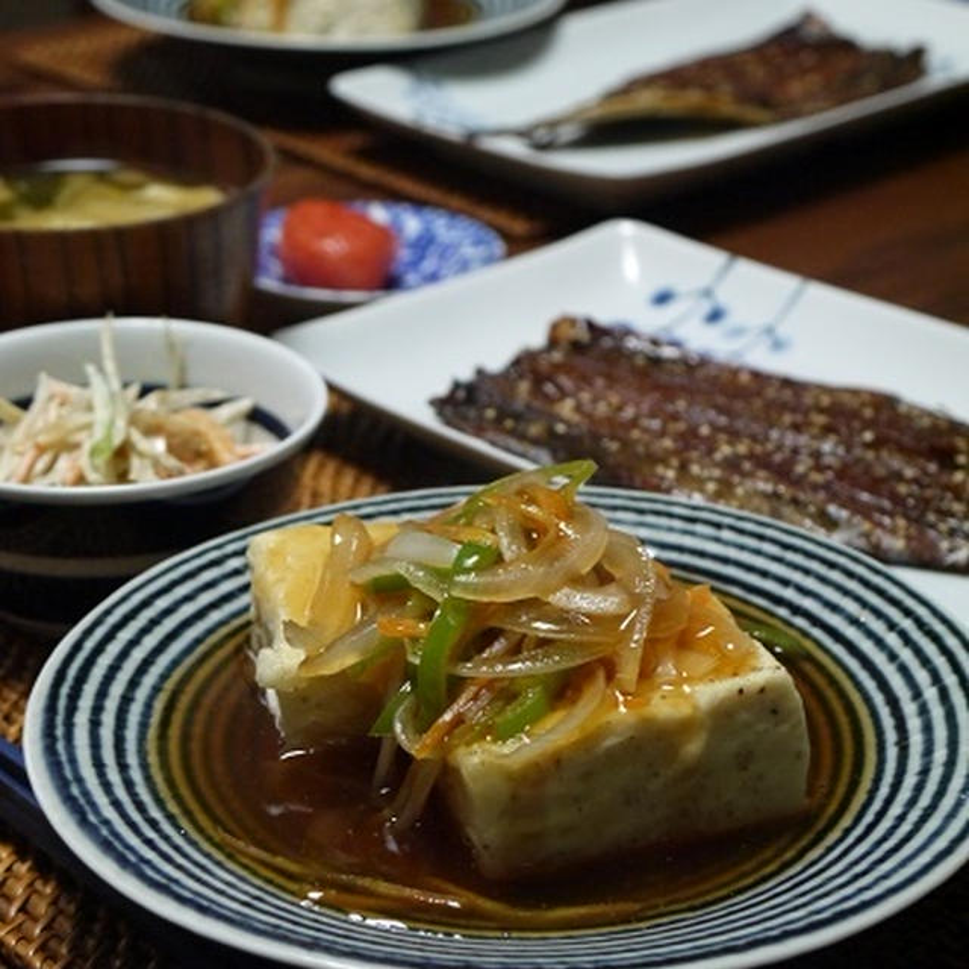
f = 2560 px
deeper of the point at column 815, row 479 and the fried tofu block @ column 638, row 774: point at column 815, row 479
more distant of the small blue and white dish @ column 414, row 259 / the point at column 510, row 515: small blue and white dish @ column 414, row 259
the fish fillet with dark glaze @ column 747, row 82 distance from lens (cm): 100.0
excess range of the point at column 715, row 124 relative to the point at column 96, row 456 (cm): 34.0
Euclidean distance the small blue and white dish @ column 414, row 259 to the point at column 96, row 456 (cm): 25.2
